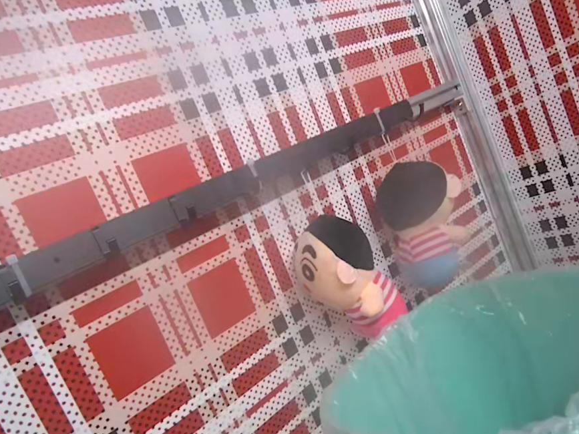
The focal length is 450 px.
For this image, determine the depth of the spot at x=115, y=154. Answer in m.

0.522 m

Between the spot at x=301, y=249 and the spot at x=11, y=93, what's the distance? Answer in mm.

333 mm

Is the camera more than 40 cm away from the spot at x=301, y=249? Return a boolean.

true

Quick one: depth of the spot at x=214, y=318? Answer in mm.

554 mm

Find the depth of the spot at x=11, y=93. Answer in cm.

48.0 cm

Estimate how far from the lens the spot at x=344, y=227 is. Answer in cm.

55.9 cm

